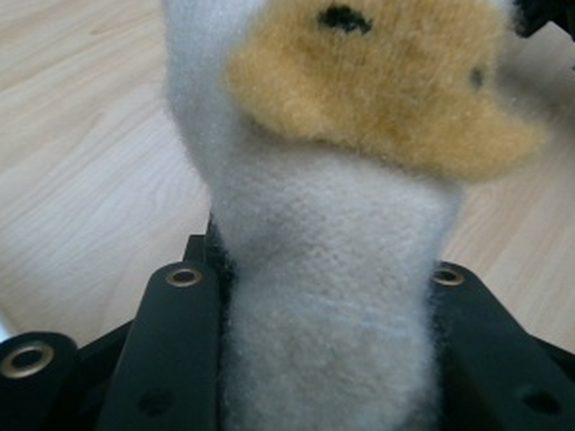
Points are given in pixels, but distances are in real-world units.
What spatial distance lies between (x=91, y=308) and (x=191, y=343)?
0.205 meters

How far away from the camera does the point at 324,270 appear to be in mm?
63

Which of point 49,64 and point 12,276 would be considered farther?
point 49,64

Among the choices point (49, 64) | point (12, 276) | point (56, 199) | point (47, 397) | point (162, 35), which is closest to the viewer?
point (47, 397)

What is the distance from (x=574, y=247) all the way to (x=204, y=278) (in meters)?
0.355

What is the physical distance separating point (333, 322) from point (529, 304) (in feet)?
0.986

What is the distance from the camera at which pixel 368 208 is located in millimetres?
63

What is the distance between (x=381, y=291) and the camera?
0.065 meters

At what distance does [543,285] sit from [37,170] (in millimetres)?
365

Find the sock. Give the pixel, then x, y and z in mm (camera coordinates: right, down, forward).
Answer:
[327,279], at (6, 10, 64)

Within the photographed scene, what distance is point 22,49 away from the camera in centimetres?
29.4

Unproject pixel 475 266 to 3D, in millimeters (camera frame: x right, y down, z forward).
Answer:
(136, 37, 310)

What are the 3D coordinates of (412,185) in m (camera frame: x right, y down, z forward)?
(0.019, -0.005, 0.065)

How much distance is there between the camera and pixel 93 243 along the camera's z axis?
0.252 m

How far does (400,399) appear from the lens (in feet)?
0.208

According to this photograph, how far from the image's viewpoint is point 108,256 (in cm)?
25.0

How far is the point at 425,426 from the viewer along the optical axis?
0.065 meters

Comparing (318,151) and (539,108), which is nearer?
(318,151)
